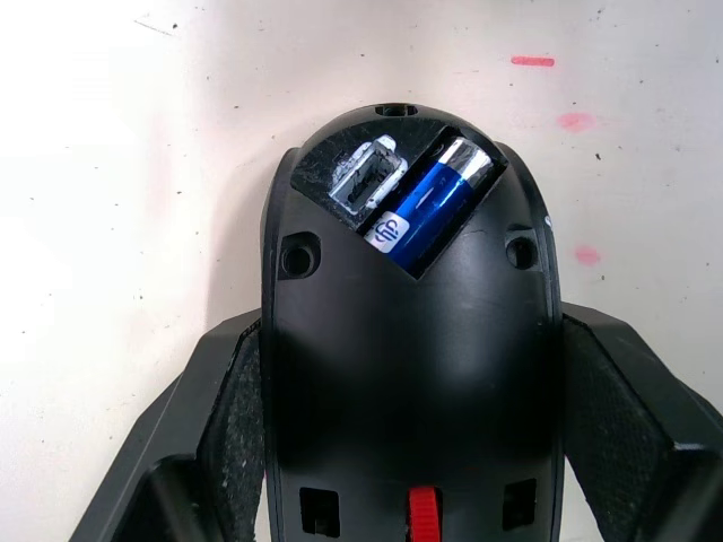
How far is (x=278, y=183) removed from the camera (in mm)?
86

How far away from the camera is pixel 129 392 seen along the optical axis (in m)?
0.102

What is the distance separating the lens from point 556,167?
114 mm

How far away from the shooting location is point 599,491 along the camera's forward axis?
71 millimetres

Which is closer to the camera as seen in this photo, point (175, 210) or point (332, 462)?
point (332, 462)

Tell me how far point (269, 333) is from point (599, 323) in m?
0.058

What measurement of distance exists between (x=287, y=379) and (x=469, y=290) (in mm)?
37

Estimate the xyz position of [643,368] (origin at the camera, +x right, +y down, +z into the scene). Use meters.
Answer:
(0.041, 0.014, 0.065)

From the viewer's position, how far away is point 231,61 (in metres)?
0.109

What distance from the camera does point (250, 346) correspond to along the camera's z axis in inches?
3.05

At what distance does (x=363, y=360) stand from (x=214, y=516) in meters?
0.033

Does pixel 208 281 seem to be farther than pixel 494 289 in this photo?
Yes

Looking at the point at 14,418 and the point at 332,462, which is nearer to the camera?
the point at 332,462

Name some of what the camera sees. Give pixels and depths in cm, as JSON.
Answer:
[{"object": "battery", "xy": [428, 204], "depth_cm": 8.0}]

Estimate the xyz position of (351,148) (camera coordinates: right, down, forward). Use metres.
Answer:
(-0.002, -0.024, 0.083)

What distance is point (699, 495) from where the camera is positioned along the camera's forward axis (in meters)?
0.057

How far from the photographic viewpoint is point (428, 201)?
3.17 inches
